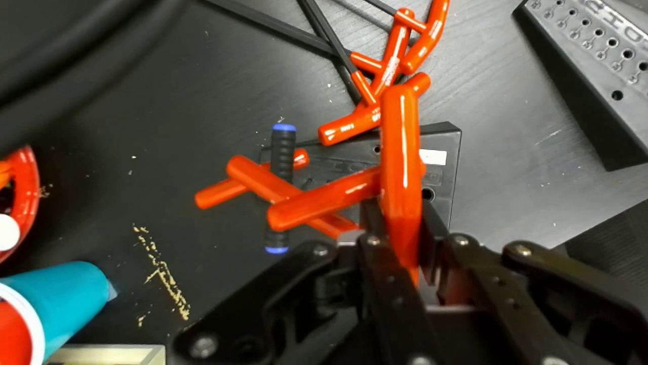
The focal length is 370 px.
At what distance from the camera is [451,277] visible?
0.120 meters

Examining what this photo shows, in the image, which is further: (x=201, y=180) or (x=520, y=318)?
(x=201, y=180)

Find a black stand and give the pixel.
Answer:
[440, 139]

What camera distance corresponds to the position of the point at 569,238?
40.5 centimetres

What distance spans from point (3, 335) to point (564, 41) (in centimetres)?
54.7

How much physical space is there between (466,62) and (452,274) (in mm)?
334

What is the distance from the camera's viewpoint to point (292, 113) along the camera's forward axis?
390mm

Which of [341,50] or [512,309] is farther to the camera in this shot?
[341,50]

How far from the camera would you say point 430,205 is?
0.158 meters

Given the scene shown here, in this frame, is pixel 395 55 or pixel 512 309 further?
pixel 395 55

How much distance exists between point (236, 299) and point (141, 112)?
13.85 inches

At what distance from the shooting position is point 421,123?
396 mm

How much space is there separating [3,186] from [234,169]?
269 mm

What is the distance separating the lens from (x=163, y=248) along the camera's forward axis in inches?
15.57

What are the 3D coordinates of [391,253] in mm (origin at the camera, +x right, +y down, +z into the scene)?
(21, 22, 119)

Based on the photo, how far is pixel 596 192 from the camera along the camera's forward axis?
40.4 cm

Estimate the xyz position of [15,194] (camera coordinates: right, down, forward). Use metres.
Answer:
(-0.291, 0.011, 0.347)

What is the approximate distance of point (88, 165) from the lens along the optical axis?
1.280ft
